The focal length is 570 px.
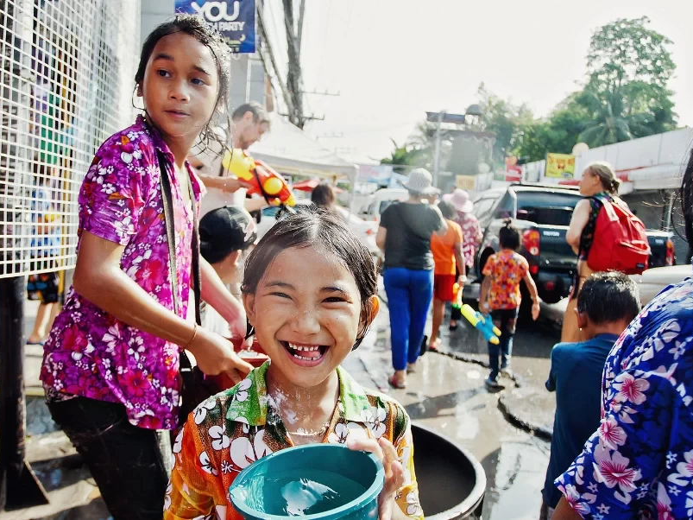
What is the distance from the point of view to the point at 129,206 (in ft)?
4.88

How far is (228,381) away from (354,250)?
2.02 ft

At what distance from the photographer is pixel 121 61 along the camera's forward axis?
2934 millimetres

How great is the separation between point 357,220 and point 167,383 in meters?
14.5

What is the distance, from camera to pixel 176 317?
1.52 meters

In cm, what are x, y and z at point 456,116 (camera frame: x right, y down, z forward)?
(1223, -1587, 6193)

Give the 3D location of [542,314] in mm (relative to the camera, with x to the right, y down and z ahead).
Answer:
(2837, 793, 8055)

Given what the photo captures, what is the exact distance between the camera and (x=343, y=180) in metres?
13.6

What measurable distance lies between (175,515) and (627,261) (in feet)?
12.0

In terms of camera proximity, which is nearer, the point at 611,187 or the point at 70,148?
the point at 70,148

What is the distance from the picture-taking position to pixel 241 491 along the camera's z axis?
93cm

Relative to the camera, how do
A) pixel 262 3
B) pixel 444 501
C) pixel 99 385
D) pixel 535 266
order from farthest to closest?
1. pixel 262 3
2. pixel 535 266
3. pixel 444 501
4. pixel 99 385

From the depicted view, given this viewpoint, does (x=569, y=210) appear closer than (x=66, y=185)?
No

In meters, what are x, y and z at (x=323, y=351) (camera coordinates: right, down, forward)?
(-0.05, 0.20, 1.23)

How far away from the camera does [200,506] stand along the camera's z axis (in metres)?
1.19

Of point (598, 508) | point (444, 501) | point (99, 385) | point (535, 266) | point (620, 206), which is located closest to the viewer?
point (598, 508)

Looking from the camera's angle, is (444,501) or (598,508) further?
(444,501)

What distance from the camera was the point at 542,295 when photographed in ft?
22.7

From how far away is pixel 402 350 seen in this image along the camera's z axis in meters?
4.82

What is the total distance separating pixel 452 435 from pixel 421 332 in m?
1.19

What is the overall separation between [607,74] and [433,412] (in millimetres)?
49176

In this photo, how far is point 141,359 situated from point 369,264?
27.9 inches

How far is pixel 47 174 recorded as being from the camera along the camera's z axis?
2152mm
